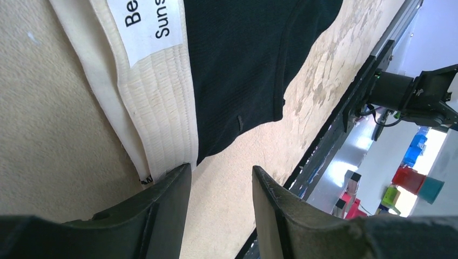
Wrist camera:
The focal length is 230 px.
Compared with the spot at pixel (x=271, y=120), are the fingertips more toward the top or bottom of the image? bottom
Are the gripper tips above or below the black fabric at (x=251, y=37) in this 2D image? below
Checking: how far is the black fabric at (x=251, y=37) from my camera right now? 14.6 cm
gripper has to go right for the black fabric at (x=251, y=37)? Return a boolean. true
